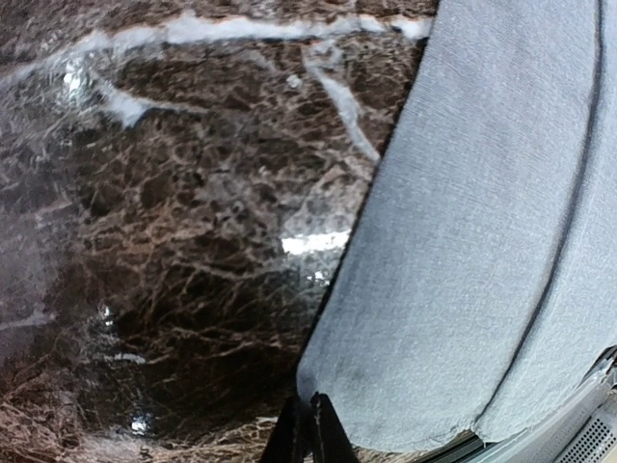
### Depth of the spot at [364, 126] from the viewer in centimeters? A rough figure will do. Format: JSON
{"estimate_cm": 7}

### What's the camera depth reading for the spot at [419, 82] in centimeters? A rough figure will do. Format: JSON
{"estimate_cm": 7}

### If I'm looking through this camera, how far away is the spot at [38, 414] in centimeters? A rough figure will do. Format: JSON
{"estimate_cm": 7}

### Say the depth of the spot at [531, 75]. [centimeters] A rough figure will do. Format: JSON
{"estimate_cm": 8}

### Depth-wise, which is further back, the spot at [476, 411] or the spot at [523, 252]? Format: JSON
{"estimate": "spot at [476, 411]"}

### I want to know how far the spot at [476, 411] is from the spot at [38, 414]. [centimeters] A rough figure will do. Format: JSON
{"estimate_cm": 19}

